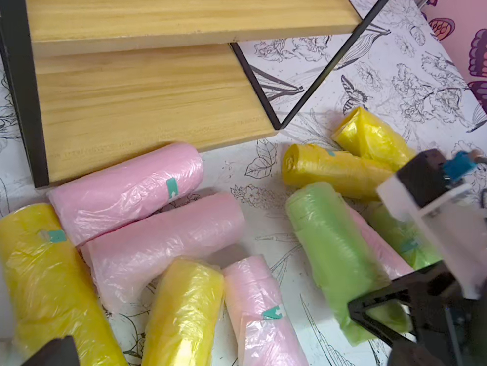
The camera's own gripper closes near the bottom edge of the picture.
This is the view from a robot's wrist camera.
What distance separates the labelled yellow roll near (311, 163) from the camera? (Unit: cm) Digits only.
39.2
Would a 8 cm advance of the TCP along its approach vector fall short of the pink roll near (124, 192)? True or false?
True
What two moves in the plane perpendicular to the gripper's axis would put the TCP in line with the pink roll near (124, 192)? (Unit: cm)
9.9 to the left / 6.2 down
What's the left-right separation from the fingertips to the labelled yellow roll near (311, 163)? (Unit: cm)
9.0 to the right
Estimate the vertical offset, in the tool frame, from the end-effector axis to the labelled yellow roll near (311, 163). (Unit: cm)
8.1 down
